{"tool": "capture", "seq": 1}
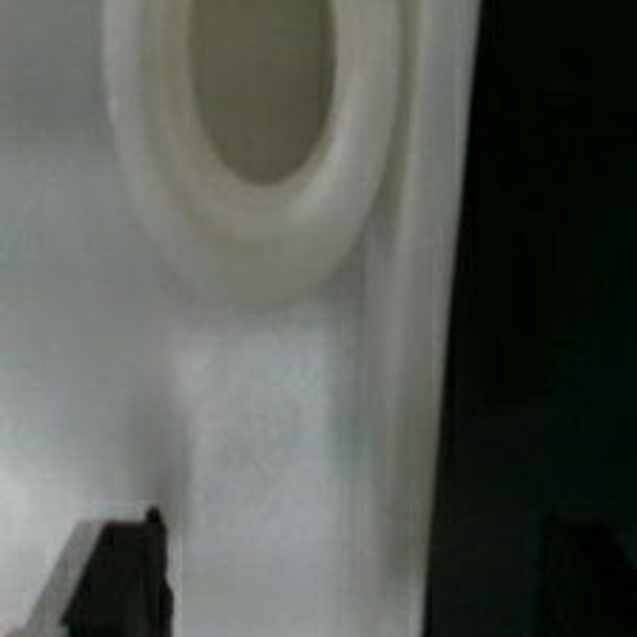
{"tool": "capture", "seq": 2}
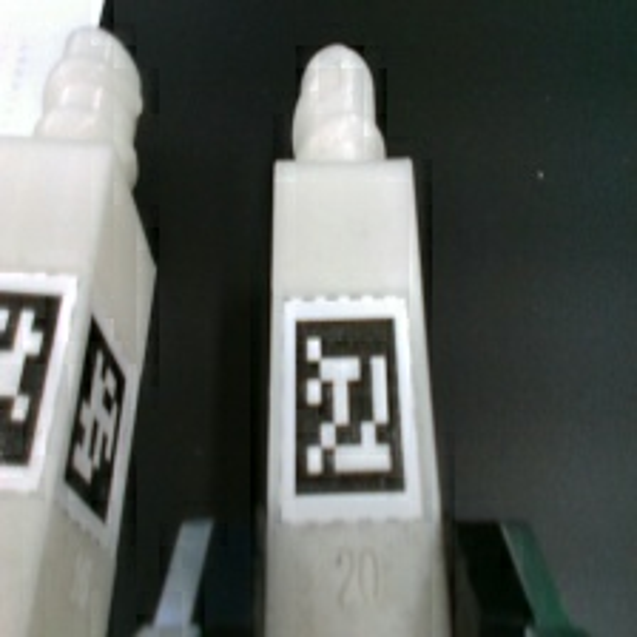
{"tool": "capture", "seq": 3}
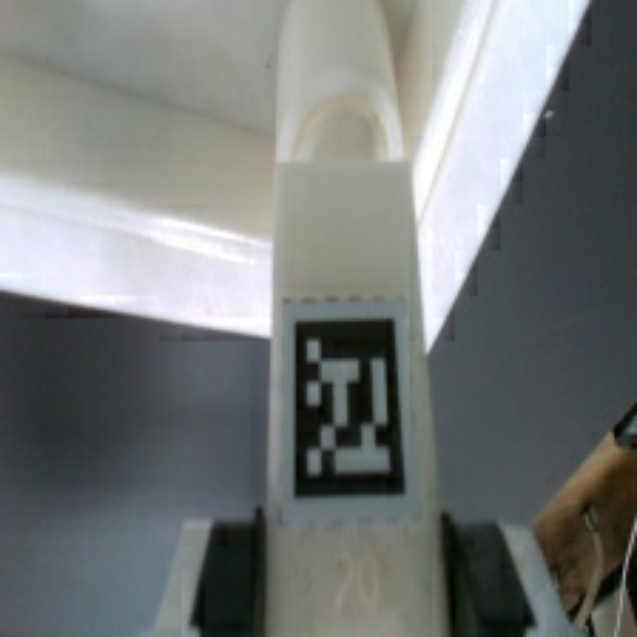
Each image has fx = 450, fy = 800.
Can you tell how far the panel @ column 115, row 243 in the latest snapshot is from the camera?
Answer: around 12.5 centimetres
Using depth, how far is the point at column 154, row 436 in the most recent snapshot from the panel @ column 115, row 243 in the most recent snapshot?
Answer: around 11.3 centimetres
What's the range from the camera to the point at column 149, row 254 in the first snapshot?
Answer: around 10.4 centimetres
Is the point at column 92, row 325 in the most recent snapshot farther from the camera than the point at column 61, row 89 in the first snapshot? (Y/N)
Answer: Y
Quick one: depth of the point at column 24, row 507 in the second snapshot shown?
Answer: around 7.4 centimetres
